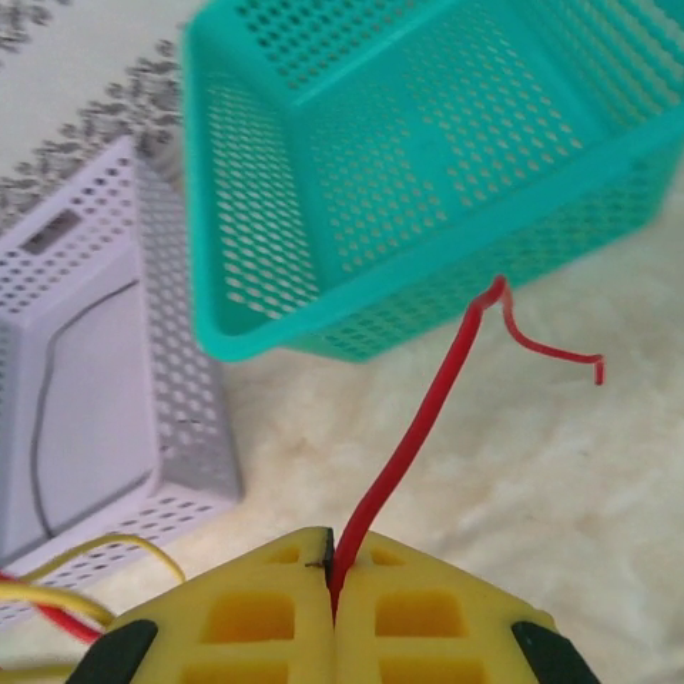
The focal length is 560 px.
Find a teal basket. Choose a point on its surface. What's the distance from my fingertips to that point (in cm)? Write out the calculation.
Where the fingertips would meet: at (337, 559), depth ~ 9.3 cm
Teal basket: at (392, 153), depth ~ 41.3 cm
Forward = object depth - fingertip depth = 41.3 - 9.3 = 32.0 cm
Right of the fingertips ~ 4.3 cm
Down from the fingertips ~ -17.9 cm
Straight-line distance = sqrt(forward**2 + right**2 + down**2) = sqrt(32.0**2 + 4.3**2 + (-17.9)**2) = 36.9 cm
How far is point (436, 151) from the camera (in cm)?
39.1
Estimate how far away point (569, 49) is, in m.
0.34
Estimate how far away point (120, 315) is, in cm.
50.5
